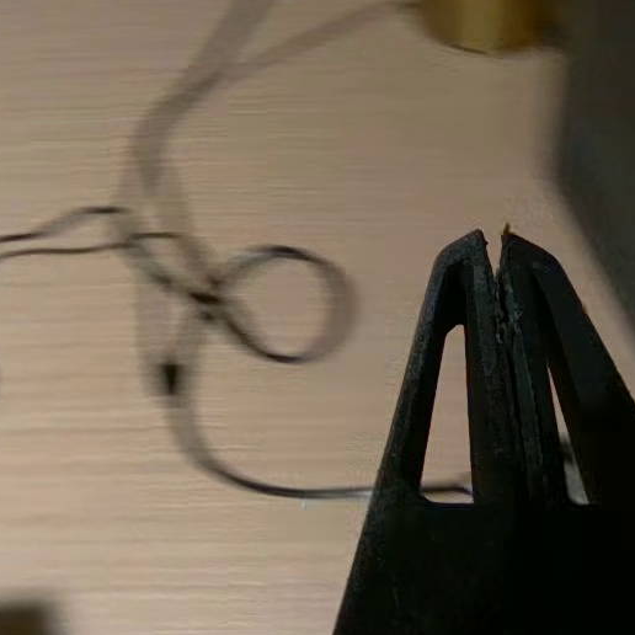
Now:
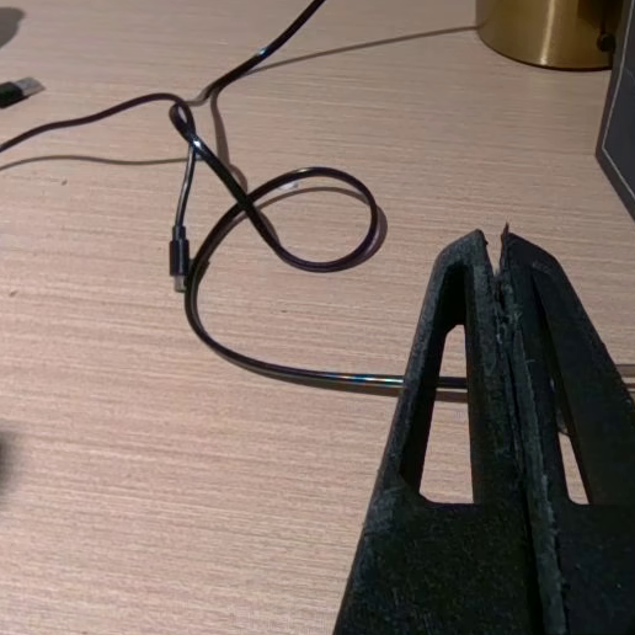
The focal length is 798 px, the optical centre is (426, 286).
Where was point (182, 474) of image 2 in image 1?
[215, 608]
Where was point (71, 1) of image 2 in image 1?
out of view
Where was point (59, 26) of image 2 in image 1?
out of view
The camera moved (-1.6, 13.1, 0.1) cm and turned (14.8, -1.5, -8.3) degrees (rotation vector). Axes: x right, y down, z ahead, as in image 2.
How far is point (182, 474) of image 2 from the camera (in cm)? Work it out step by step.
Same point in image 1: (215, 608)
Lens distortion: small
Corrected for the turn = (215, 608) rotated by (-14.8, 1.5, 8.3) degrees = (141, 837)
Parallax in y = 837 − 474 = 363 px
Pixels from centre = 837 − 286 = 551 px
Depth = (focal length × move down − pixels from centre × move ahead) ÷ parallax = (798 × 13.1 − 551 × 0.1) ÷ 363 = (10453.8 − 55.1) ÷ 363 = 10398.7 ÷ 363 = 28.6 cm
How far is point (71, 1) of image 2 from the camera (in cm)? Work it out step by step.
Same point in image 1: out of view, so can't triangulate
Depth by eye ≈ 56.7 cm
